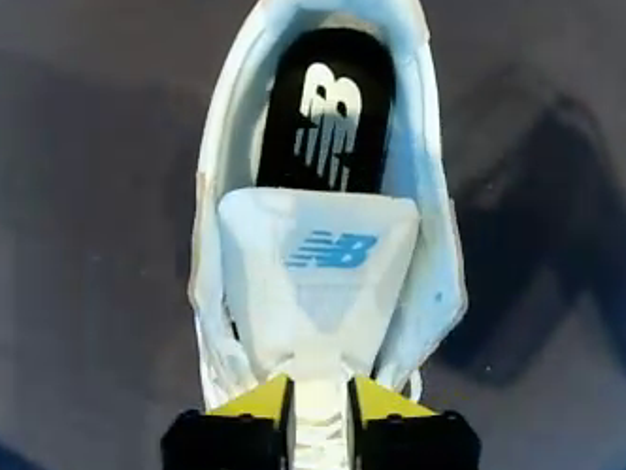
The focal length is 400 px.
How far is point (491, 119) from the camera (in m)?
0.224
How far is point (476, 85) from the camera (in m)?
0.220
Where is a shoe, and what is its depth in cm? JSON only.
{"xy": [327, 265], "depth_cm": 12.6}
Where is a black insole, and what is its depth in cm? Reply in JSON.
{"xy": [336, 76], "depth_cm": 17.2}
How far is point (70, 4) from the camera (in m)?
0.193
